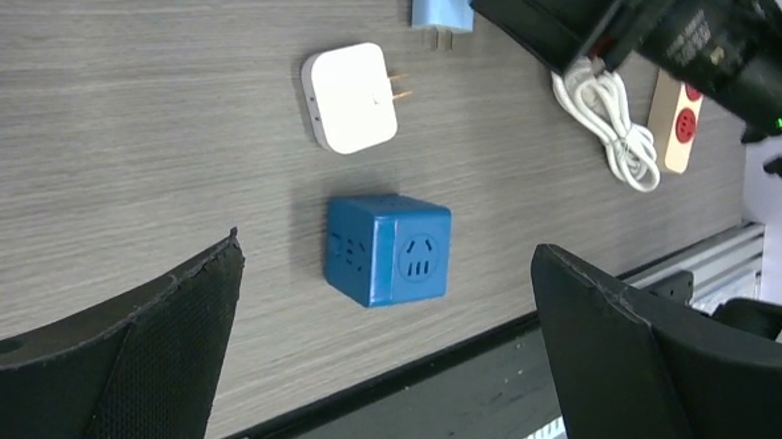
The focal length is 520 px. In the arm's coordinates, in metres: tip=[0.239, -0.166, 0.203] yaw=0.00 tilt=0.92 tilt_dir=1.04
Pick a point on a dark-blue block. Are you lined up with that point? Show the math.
Dark-blue block: at (389, 240)
Going straight down, the gripper lands at: (213, 181)
Gap right in the picture ≈ 0.084 m
Gap up in the picture ≈ -0.034 m
Picture right, in the arm's axes = (cos(yaw), sin(yaw)) = (cos(0.00), sin(0.00)) = (1.000, 0.000)
Picture up, in the arm's axes = (-sin(yaw), cos(yaw)) = (0.000, 1.000)
Move = gap right × picture right + gap up × picture up = 0.084 × (1.000, 0.000) + (-0.034) × (0.000, 1.000) = (0.084, -0.034) m
Goal = tip + move = (0.239, -0.166) + (0.084, -0.034) = (0.323, -0.200) m
Length of the move = √(0.084² + (-0.034)²) = 0.091 m
Lined up (within 0.02 m)? 0.091 ≥ 0.02, so no
